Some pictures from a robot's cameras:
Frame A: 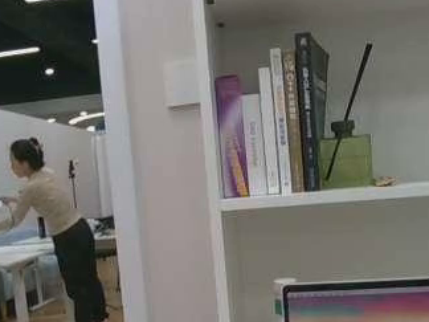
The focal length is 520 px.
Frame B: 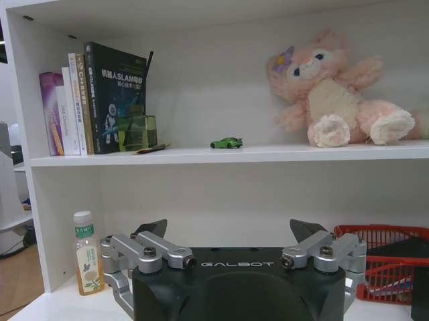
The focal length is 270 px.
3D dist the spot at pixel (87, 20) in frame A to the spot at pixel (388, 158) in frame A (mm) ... 6219
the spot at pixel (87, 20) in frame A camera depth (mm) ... 6698
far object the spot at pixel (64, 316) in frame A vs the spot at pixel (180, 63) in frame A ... spot at pixel (64, 316) in frame A
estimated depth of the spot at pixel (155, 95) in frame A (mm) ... 1117
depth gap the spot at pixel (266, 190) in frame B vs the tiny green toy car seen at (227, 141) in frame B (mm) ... 147
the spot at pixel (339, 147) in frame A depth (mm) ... 932
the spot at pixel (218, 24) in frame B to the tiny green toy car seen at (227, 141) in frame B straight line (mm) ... 340
